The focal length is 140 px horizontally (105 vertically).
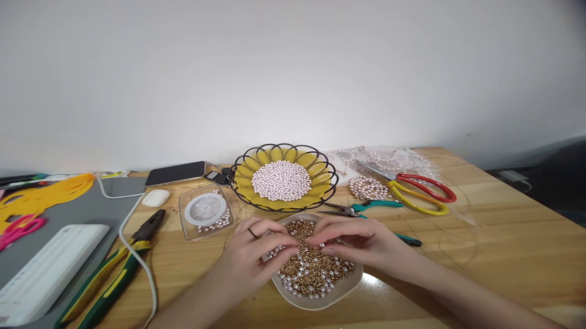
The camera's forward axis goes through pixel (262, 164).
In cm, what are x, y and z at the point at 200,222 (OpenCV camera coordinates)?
(-11.8, 14.7, 27.3)

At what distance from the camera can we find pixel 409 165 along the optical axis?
0.35m

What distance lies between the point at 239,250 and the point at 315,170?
9.76 inches

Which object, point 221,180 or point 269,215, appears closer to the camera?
point 269,215

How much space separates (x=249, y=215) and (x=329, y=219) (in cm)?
15.3

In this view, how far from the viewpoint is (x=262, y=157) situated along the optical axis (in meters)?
0.36

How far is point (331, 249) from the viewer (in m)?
0.16

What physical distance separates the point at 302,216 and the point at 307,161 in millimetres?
160

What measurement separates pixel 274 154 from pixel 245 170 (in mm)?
93

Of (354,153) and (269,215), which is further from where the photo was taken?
(354,153)

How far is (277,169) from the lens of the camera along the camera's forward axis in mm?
347

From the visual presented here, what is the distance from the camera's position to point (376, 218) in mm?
265

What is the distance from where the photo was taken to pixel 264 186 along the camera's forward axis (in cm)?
31.1

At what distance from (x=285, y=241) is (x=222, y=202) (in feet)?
0.52

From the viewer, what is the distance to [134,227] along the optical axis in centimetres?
29.0

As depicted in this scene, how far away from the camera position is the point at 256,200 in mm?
273

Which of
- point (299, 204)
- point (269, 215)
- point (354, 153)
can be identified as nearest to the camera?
point (299, 204)

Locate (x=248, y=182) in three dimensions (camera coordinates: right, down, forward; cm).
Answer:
(-3.1, 5.2, 31.7)

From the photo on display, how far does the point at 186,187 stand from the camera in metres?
0.36

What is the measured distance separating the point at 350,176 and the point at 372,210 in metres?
0.10

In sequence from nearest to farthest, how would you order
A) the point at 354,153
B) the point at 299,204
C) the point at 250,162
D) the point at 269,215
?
the point at 299,204 < the point at 269,215 < the point at 250,162 < the point at 354,153

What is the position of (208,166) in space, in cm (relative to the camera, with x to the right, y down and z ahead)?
(-14.7, 0.6, 38.9)
